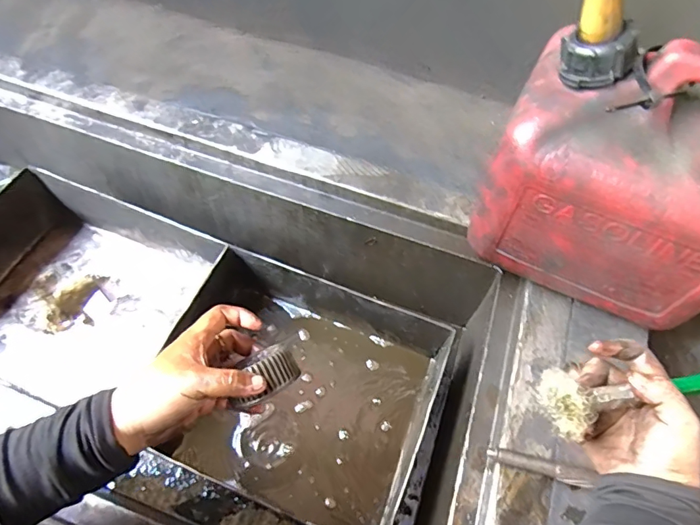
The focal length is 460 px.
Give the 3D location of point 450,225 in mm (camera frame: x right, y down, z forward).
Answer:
(130, -47, 593)

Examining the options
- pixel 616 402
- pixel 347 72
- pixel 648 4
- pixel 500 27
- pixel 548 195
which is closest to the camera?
pixel 616 402

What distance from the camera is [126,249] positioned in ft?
2.546

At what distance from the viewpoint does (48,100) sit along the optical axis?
2.251 feet

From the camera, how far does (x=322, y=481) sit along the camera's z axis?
58.8 centimetres

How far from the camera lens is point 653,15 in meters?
0.501

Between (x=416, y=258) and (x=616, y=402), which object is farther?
(x=416, y=258)

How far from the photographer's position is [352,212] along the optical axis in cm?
62.0

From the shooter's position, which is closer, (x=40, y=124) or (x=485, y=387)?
(x=485, y=387)

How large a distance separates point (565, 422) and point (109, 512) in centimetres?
40.0

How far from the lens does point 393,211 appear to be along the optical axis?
23.75 inches

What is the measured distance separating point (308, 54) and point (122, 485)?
0.659 meters

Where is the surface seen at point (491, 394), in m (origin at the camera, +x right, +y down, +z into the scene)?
(0.153, 0.142, 0.495)

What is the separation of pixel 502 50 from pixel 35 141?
0.742 metres

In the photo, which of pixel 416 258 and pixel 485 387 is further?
pixel 416 258

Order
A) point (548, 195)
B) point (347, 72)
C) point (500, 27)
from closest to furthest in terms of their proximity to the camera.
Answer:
point (548, 195)
point (500, 27)
point (347, 72)

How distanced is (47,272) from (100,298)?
0.354ft

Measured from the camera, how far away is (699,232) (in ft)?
1.175

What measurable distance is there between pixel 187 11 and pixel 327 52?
24.5 centimetres

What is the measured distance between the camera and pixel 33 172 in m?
0.690

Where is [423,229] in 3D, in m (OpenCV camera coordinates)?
(0.097, -0.043, 0.605)

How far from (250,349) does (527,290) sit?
12.42 inches

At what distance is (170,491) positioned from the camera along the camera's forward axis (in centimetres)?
58.3
